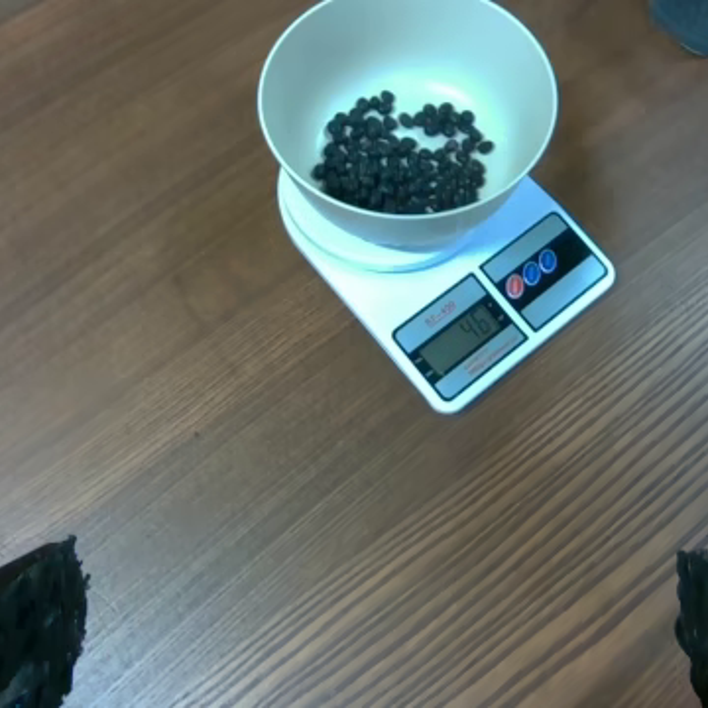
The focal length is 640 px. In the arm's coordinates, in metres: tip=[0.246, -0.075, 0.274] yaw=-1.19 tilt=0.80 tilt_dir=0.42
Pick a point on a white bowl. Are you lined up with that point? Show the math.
White bowl: at (435, 50)
Spot straight below the gripper: (408, 582)
Offset right in the image ≈ 0.017 m
Offset up in the image ≈ 0.323 m
Image right, in the arm's axes = (cos(yaw), sin(yaw)) = (cos(-1.19), sin(-1.19)) = (0.372, -0.928)
Image up, in the arm's axes = (-sin(yaw), cos(yaw)) = (0.928, 0.372)
Move = offset right * image right + offset up * image up = 0.017 * (0.372, -0.928) + 0.323 * (0.928, 0.372) = (0.306, 0.104) m
New position = tip + move = (0.246, -0.075) + (0.306, 0.104) = (0.552, 0.029) m
Length of the move = sqrt(0.306^2 + 0.104^2) = 0.323 m
Lined up (within 0.02 m)? 0.323 >= 0.02, so no
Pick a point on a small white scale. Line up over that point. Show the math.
Small white scale: at (461, 305)
Spot straight below the gripper: (408, 582)
Offset right in the image ≈ 0.033 m
Offset up in the image ≈ 0.162 m
Image right, in the arm's axes = (cos(yaw), sin(yaw)) = (cos(-1.19), sin(-1.19)) = (0.372, -0.928)
Image up, in the arm's axes = (-sin(yaw), cos(yaw)) = (0.928, 0.372)
Move = offset right * image right + offset up * image up = 0.033 * (0.372, -0.928) + 0.162 * (0.928, 0.372) = (0.163, 0.030) m
New position = tip + move = (0.246, -0.075) + (0.163, 0.030) = (0.409, -0.045) m
Length of the move = sqrt(0.163^2 + 0.030^2) = 0.166 m
Already lined up (within 0.02 m)? 0.166 >= 0.02, so no
